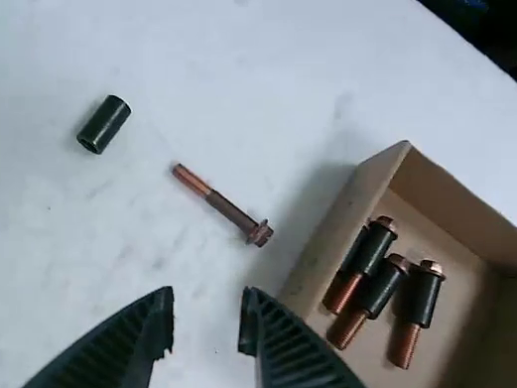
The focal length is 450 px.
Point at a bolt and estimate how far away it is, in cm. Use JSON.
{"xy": [219, 205], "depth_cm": 28.4}
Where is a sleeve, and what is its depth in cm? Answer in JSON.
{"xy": [102, 123], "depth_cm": 26.9}
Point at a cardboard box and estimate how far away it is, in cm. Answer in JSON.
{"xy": [348, 223], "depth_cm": 26.5}
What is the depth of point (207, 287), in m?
0.283
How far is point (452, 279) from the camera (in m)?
0.322
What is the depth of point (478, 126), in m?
0.352
